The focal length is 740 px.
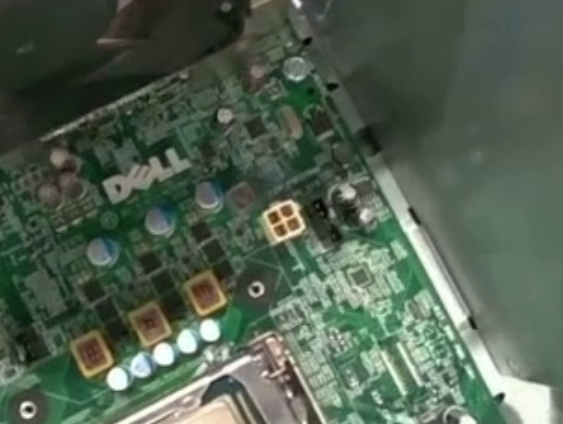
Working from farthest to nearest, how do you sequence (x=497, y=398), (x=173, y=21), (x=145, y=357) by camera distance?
(x=497, y=398)
(x=145, y=357)
(x=173, y=21)

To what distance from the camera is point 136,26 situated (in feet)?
0.552

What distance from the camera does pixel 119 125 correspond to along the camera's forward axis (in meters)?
0.226

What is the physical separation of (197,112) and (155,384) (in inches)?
3.31

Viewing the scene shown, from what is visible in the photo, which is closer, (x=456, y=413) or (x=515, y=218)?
(x=515, y=218)

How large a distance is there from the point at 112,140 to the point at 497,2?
12.5cm

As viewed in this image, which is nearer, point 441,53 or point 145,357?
point 441,53

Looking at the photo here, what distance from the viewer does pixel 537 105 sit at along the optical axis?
0.493 feet

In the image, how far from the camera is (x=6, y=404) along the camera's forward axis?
210mm

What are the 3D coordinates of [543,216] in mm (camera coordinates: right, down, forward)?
(60, 1, 170)

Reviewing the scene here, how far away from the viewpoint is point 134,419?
209 millimetres

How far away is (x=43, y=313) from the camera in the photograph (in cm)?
21.5

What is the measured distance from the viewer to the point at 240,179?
229 millimetres

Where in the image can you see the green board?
(17, 305)

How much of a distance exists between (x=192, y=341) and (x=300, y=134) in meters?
0.072

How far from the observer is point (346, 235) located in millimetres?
231

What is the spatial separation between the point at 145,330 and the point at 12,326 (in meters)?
0.040

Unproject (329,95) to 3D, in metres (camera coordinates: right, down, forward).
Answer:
(0.015, -0.037, 0.237)
